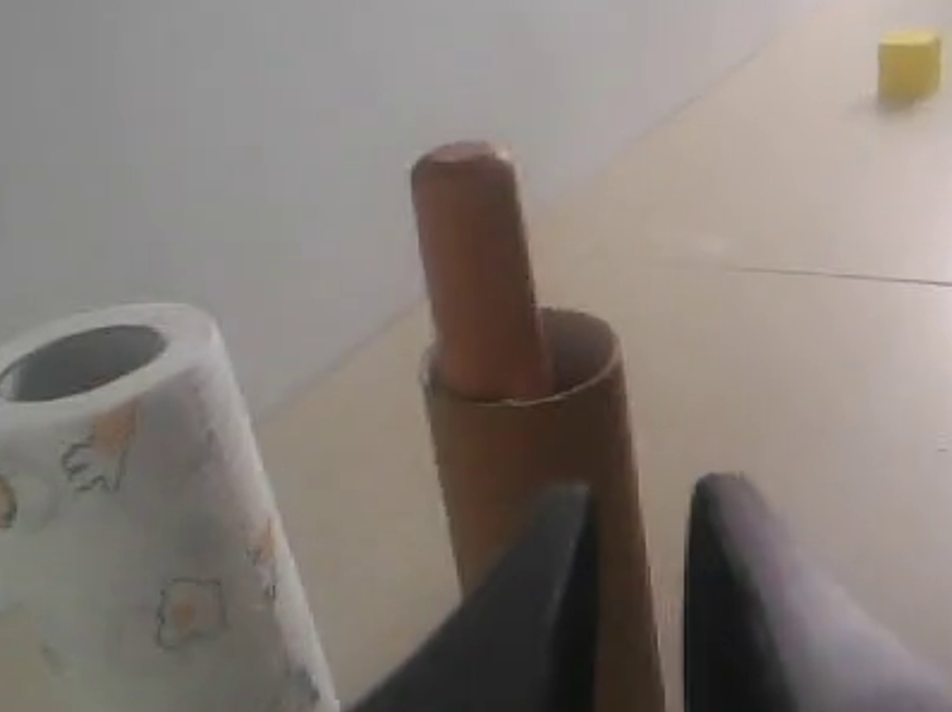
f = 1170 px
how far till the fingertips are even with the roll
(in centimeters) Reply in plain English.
The roll is 19.9 cm ahead.
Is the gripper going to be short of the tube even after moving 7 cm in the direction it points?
Yes.
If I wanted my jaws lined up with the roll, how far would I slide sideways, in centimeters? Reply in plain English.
From here, 15.0 cm left.
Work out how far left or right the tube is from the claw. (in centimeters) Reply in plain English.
Around 2.5 cm left.
